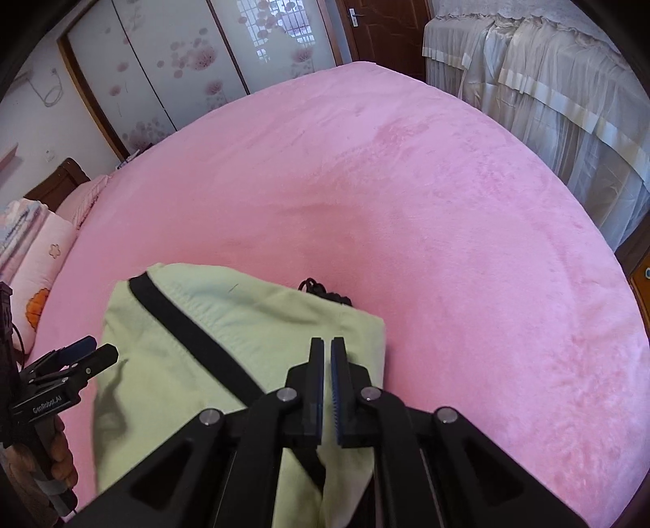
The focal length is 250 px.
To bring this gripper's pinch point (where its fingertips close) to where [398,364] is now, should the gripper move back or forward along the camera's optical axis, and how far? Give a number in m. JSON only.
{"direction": "forward", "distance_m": 0.032}

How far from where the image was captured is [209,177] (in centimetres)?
43.6

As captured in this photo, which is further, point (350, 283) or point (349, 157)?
point (349, 157)

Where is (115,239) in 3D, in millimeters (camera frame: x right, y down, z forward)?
(-524, -100, 453)

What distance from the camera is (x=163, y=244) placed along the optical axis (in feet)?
1.145

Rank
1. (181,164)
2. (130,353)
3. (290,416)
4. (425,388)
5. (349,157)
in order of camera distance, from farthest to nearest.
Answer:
(181,164) → (349,157) → (130,353) → (425,388) → (290,416)

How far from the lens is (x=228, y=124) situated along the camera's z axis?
0.689 m

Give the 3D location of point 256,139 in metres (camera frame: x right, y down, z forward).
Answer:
(-0.157, -0.317, 0.485)

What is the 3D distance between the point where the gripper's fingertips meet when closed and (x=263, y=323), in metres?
0.055

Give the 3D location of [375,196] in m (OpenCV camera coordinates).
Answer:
(0.055, -0.092, 0.260)

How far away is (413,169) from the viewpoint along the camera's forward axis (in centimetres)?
27.1

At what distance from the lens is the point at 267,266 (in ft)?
0.818

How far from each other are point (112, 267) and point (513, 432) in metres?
0.652

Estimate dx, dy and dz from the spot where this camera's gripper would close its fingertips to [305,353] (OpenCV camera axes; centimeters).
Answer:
(-1.3, 0.9, 2.0)

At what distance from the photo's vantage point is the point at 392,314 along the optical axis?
0.600 ft

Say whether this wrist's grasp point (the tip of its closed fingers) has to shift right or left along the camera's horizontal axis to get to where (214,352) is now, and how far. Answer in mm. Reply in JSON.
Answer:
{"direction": "left", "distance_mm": 79}

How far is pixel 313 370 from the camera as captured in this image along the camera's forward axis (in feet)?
0.306

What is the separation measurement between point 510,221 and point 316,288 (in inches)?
8.09

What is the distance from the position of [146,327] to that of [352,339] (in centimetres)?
18.1

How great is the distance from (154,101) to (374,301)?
235.4cm

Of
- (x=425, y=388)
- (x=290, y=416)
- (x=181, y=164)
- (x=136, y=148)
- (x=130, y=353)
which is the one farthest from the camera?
(x=136, y=148)

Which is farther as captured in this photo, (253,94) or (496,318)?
(253,94)

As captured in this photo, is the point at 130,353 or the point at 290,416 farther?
the point at 130,353

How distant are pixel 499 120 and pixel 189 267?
1147 millimetres

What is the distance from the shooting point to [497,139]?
272mm

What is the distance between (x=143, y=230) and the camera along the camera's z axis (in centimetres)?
41.3

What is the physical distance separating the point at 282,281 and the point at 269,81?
1.945 metres
